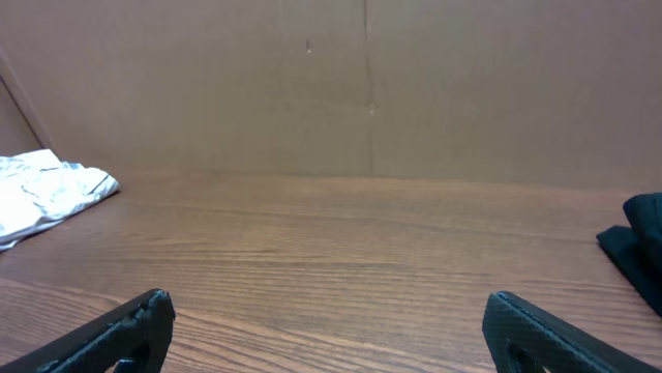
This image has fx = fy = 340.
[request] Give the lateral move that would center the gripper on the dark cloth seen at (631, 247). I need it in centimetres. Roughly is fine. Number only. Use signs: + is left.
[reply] -33
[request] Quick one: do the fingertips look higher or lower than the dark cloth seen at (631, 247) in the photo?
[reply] lower
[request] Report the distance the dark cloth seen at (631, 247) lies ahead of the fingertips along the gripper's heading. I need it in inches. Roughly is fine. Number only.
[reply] 9
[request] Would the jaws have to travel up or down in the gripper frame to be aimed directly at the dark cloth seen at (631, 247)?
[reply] down
